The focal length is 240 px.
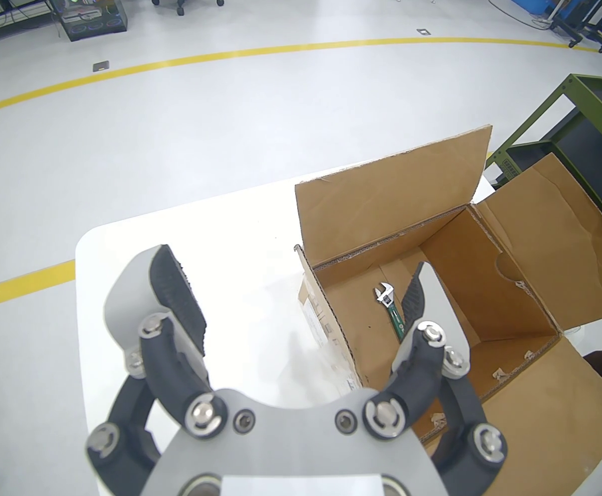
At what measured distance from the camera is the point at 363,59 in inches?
78.04

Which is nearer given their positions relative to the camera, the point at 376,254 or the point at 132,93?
the point at 376,254

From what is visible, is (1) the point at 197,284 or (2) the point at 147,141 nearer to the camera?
(1) the point at 197,284

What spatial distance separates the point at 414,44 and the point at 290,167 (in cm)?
205.0

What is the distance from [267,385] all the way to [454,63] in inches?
119.07

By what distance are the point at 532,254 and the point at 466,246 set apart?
0.322ft

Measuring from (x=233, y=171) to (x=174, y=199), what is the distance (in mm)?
349

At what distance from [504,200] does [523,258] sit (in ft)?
0.31

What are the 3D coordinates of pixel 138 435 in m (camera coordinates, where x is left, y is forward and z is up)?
(0.052, 0.070, -0.060)

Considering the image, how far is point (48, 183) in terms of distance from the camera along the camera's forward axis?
1.18 meters

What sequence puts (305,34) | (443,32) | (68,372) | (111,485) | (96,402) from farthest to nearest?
1. (443,32)
2. (305,34)
3. (68,372)
4. (96,402)
5. (111,485)

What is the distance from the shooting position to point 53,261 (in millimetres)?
1016

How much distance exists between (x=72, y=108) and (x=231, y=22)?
60.53 inches

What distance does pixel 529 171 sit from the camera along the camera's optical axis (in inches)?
13.44

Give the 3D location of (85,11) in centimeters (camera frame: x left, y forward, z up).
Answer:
(170.6, 164.7, 188.5)

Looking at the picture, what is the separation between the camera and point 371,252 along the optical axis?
371 millimetres

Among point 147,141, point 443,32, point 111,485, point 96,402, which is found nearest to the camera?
point 111,485

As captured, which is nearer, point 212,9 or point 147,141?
point 147,141

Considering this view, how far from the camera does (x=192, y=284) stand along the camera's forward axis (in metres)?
0.45

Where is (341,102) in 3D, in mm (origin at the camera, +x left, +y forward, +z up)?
(-289, 1694, 1032)

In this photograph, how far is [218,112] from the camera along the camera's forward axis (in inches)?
59.97

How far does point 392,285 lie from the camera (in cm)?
48.9

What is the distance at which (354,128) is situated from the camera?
5.225 feet
